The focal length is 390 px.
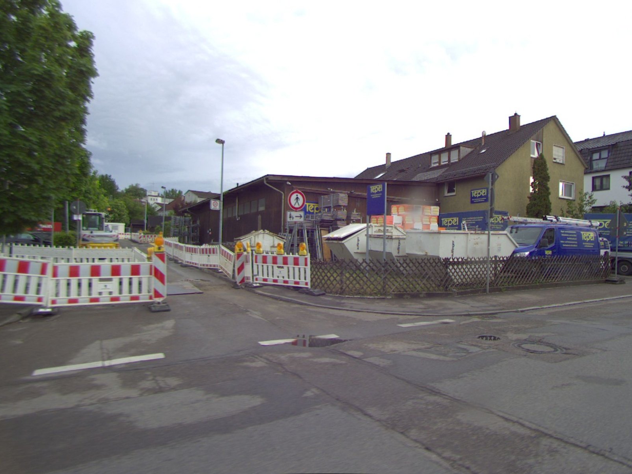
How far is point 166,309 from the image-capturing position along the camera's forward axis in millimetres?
8932

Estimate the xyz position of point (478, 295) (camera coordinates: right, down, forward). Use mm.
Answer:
(4711, 1613, 11045)

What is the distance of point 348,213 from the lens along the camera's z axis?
924 inches

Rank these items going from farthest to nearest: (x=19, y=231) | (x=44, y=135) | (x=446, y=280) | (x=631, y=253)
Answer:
(x=631, y=253), (x=446, y=280), (x=19, y=231), (x=44, y=135)

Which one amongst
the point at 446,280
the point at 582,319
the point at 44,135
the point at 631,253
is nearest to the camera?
the point at 582,319

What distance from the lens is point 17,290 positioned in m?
10.2

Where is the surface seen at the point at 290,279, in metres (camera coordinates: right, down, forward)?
(-0.75, 1.25, 11.87)

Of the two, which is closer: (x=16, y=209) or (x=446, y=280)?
(x=16, y=209)

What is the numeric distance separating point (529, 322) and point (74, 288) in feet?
43.2

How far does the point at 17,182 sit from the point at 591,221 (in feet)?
67.5

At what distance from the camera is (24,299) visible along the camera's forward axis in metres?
8.39

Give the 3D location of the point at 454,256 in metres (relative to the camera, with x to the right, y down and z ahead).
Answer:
(4.27, 0.57, 11.78)

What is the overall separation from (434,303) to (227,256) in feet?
28.0

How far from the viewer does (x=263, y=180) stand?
2382 cm

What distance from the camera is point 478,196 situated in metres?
27.3

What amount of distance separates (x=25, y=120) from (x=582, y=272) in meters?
18.7

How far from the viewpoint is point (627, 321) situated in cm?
757

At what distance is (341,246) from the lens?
670 inches

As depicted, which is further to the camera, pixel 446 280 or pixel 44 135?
pixel 446 280

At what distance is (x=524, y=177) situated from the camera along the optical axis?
92.3 ft

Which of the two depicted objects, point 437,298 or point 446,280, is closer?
point 437,298

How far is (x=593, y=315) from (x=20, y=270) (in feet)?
39.8

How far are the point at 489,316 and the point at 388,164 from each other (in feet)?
126
